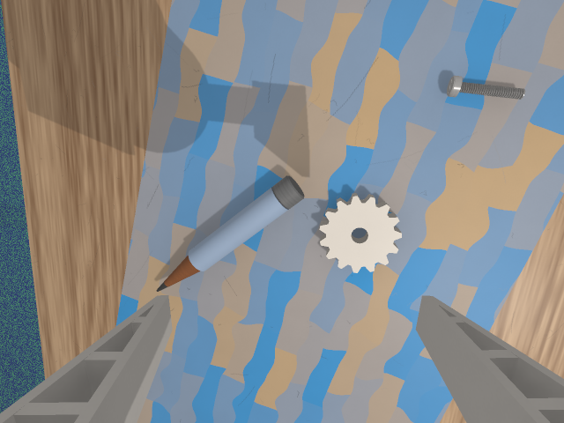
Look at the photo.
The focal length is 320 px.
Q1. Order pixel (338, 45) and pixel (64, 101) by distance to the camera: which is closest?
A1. Pixel (338, 45).

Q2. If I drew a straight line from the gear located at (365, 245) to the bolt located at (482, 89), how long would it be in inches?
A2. Approximately 4.4 in.

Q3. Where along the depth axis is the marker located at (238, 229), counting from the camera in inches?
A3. Approximately 8.4 in.

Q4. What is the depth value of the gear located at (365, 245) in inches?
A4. Approximately 8.2 in.

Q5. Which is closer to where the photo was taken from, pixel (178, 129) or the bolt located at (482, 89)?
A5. The bolt located at (482, 89).

